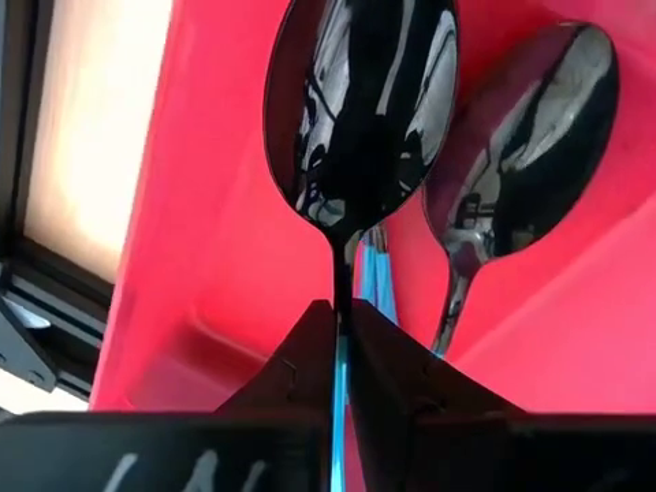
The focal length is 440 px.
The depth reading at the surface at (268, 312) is 7.2 in.
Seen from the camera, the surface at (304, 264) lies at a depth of 6.5 in.
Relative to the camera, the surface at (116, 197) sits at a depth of 6.4 in.
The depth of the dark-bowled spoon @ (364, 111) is 3.1 in.
